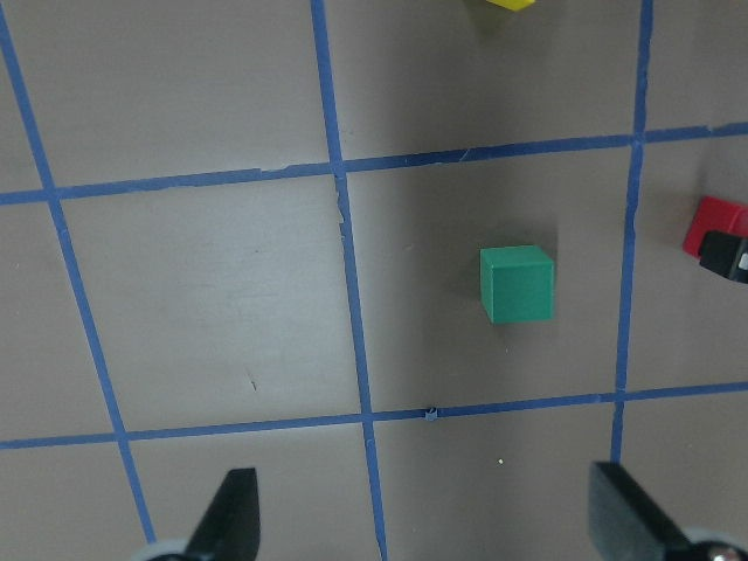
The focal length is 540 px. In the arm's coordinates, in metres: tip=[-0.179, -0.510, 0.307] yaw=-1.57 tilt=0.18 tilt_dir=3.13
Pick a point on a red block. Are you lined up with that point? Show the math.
Red block: pixel (720, 215)
Going straight down, the gripper lands at: (393, 241)
Gap right in the picture: about 0.256 m
Gap up in the picture: about 0.022 m
Picture right, in the arm's axes = (cos(yaw), sin(yaw)) = (cos(-1.57), sin(-1.57)) = (0.001, -1.000)
Picture up, in the arm's axes = (-sin(yaw), cos(yaw)) = (1.000, 0.001)
Move = gap right * picture right + gap up * picture up = 0.256 * (0.001, -1.000) + 0.022 * (1.000, 0.001) = (0.022, -0.256) m
New position = tip + move = (-0.179, -0.510) + (0.022, -0.256) = (-0.157, -0.766) m
Length of the move = sqrt(0.022^2 + (-0.256)^2) = 0.257 m
Lined up (within 0.02 m)? 0.257 >= 0.02, so no
